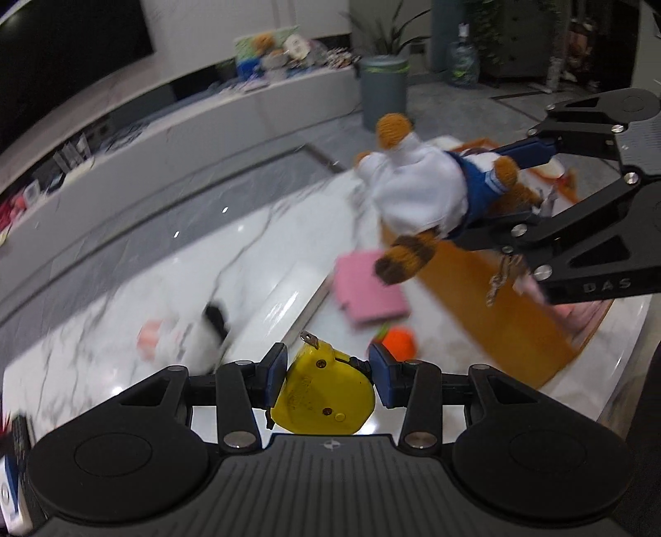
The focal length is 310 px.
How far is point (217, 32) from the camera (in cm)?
114.5
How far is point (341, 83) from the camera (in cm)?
149.0
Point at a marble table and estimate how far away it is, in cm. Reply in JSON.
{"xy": [124, 331], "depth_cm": 38.4}
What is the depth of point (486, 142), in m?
0.40
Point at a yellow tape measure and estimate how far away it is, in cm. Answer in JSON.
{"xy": [324, 399], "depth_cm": 12.4}
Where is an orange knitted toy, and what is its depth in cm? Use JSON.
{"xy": [399, 343], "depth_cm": 29.8}
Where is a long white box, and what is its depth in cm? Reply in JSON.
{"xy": [285, 306], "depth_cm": 35.2}
